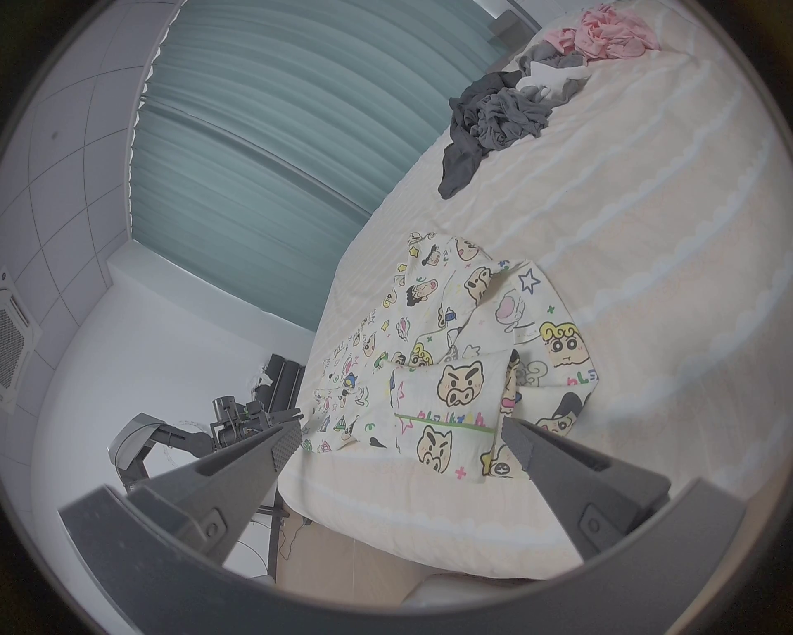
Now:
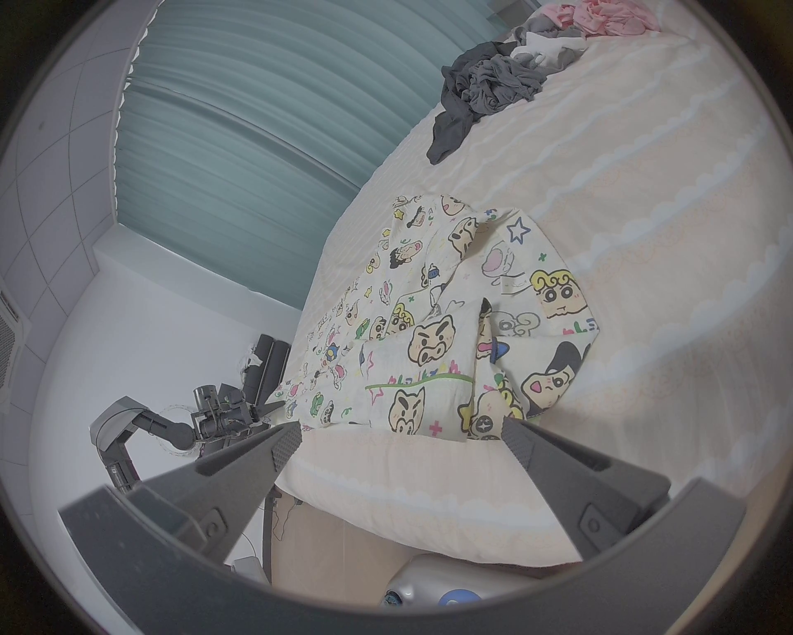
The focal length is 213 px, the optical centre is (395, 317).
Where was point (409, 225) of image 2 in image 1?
[424, 262]
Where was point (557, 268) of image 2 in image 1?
[564, 321]
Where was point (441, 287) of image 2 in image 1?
[458, 330]
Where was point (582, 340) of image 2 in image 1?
[584, 390]
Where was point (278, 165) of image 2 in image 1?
[290, 191]
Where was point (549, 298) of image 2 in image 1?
[556, 348]
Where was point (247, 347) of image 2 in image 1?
[258, 366]
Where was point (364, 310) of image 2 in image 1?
[382, 343]
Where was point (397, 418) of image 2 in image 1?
[424, 451]
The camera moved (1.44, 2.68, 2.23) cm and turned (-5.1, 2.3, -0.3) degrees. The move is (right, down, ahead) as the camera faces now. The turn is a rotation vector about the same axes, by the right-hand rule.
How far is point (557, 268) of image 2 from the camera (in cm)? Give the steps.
In image 1: (564, 321)
Lens distortion: too large to triangulate
Depth by eye ≈ 13.4 cm
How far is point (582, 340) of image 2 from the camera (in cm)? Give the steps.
In image 1: (584, 390)
Lens distortion: too large to triangulate
Depth by eye ≈ 10.3 cm
